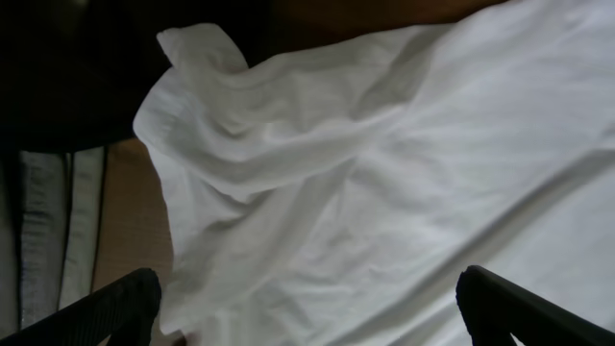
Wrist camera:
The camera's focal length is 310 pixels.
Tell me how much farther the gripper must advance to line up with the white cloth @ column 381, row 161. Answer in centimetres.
It's 14 centimeters.
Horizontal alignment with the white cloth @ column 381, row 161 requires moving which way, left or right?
For the white cloth @ column 381, row 161, it's right.
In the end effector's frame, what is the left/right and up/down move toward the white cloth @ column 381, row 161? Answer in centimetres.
The gripper should go 5 centimeters to the right and 2 centimeters down.
